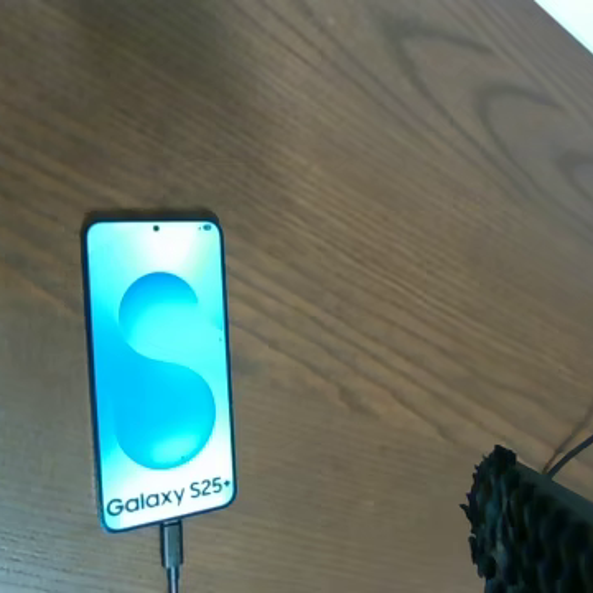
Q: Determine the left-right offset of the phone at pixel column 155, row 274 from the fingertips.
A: left by 33 millimetres
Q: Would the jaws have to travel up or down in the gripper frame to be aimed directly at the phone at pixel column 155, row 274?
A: down
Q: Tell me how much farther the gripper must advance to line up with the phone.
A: approximately 181 millimetres
